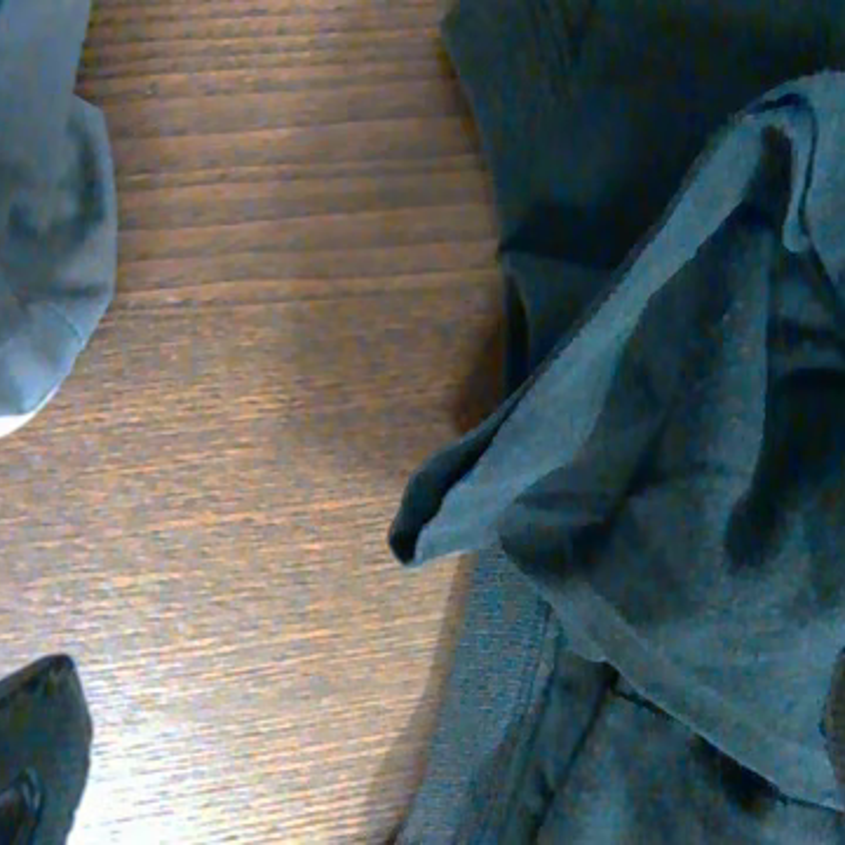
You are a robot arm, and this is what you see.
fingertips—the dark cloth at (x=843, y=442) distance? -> 109 mm
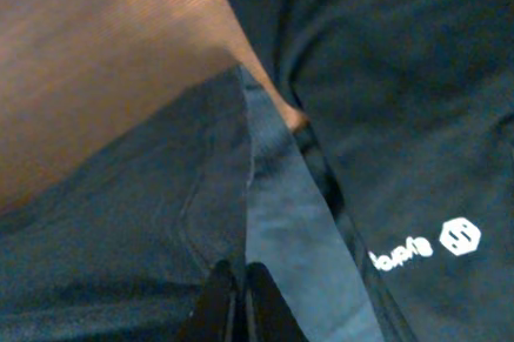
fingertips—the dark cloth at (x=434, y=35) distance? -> 215 mm
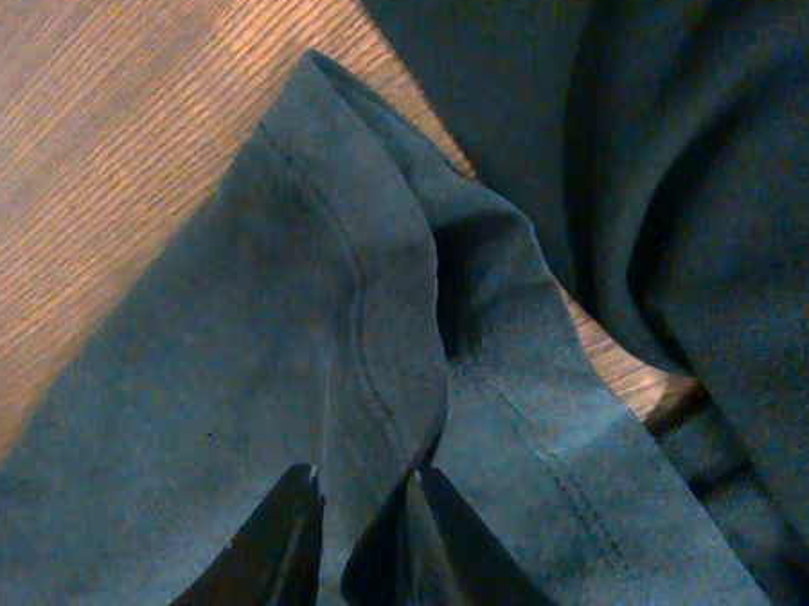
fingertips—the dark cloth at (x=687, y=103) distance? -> 102 mm
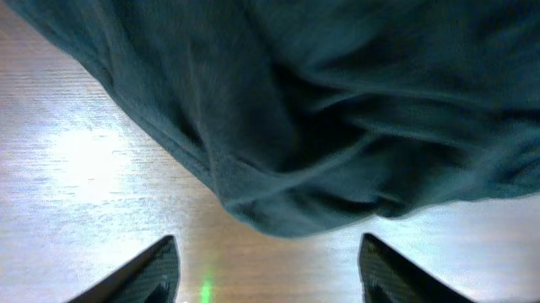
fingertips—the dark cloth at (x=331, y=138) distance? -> 52 mm
